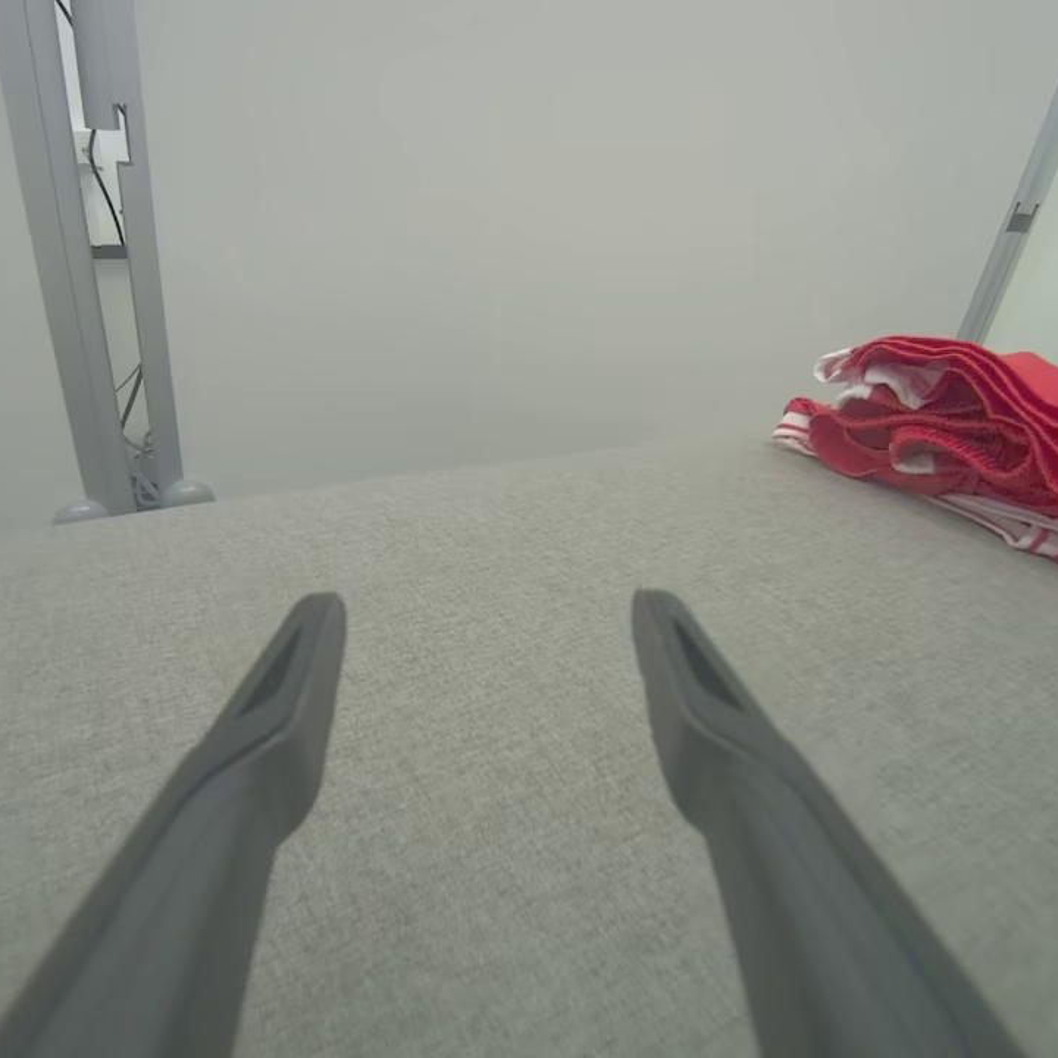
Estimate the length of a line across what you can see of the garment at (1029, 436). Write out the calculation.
Physical span ≈ 7.9 cm
Edges: (992, 528), (1057, 368)
Span in pixels = √((1057 − 992)² + (528 − 368)²) = 173 px
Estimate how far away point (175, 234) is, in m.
0.489
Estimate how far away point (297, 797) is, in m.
0.079
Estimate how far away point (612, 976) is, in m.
0.138
